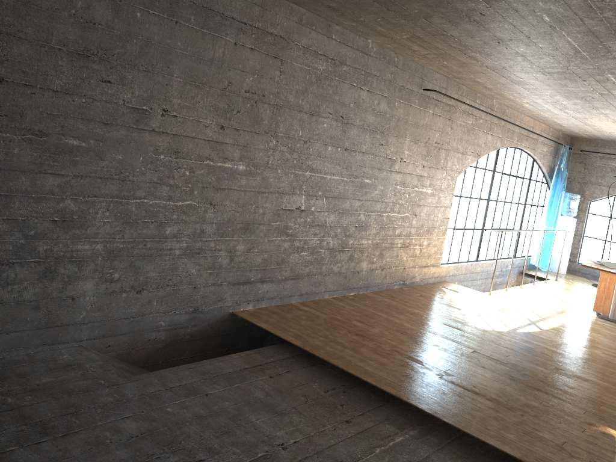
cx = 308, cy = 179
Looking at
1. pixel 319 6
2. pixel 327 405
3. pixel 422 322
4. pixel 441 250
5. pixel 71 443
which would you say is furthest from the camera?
pixel 441 250

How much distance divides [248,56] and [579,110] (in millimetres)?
4956

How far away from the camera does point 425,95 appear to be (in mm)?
5927

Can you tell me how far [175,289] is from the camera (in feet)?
12.6

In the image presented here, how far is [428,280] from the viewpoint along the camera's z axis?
22.0 ft

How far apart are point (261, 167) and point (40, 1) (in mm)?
1969

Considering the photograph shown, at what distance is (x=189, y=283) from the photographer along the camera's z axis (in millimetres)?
3926

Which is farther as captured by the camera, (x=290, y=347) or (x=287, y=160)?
(x=287, y=160)

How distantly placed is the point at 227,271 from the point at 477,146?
4.30 metres

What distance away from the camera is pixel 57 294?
3.20 meters

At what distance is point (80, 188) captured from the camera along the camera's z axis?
10.5 ft

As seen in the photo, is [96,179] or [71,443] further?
[96,179]

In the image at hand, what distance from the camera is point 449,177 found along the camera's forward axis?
666cm

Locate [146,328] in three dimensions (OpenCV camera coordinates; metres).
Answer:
(-1.13, 1.04, 3.71)

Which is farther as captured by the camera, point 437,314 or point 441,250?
point 441,250

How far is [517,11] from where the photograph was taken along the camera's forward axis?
11.4ft

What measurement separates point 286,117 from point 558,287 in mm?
5928

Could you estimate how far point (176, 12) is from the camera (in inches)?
137

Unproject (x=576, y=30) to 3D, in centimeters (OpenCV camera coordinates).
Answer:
(185, -103, 365)

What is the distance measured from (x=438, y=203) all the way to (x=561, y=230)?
3.41m

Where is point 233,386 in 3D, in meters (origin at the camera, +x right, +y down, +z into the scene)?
(-0.45, 1.23, 3.16)

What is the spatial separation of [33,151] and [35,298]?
86cm

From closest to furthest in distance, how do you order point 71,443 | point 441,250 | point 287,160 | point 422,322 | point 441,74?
point 71,443
point 287,160
point 422,322
point 441,74
point 441,250
